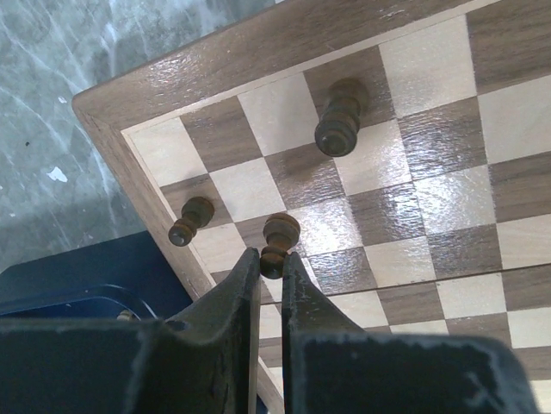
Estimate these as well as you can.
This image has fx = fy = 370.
Say the depth of the point at <52, 296>. Use inches. A rough figure will do. Number only. 9
Estimate how far the point at <512, 231> lies from the point at <507, 26> in the physical scene. Use inches. A rough figure will do. Number only. 3
Quick check: how far is the point at <132, 107> from the point at <537, 189>? Use inches. A rough figure will do. Number only. 7
Report the depth value at the point at <537, 189>. Use inches. A rough figure will do. Number only. 6
What distance separates the point at <234, 119> from the camera? Use inches. A rough figure will do. Number only. 7
